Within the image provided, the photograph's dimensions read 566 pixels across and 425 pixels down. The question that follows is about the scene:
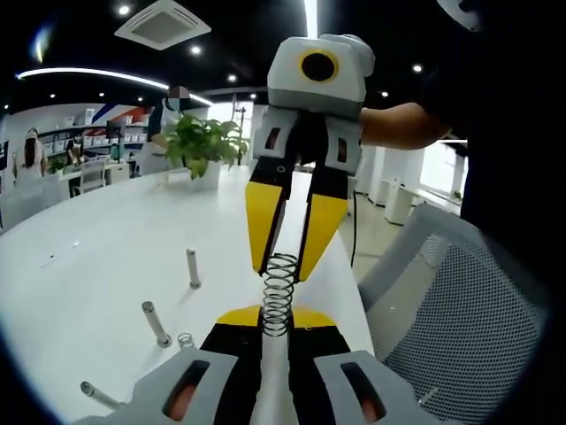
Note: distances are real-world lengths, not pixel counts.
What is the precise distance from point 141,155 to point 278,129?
1.62m

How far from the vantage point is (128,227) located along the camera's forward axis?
34.7 cm

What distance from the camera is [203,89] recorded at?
12.751ft

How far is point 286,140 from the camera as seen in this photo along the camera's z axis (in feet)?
0.40

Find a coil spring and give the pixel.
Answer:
(279,297)

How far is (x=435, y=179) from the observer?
3.19m

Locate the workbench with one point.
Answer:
(107, 258)

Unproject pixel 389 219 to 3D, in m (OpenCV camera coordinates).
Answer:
(2.228, -0.008, 3.360)

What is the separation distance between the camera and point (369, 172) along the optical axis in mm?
4830

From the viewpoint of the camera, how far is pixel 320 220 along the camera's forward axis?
94 millimetres

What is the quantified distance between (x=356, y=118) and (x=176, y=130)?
764mm

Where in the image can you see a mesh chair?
[460,328]

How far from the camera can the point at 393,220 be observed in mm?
3321

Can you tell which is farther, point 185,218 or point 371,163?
point 371,163

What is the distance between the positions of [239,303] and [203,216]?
31.8 cm

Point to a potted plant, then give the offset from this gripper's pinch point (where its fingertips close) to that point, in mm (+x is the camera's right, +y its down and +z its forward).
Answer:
(202, 141), offset (-314, -369, 537)

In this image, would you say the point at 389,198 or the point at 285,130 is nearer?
the point at 285,130

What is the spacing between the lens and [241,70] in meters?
3.21

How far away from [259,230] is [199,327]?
0.15 meters

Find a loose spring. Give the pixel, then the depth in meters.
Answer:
(187, 341), 0.140 meters

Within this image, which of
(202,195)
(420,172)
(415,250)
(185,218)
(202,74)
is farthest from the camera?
(420,172)

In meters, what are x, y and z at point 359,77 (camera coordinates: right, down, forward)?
(0.058, -0.104, 0.098)
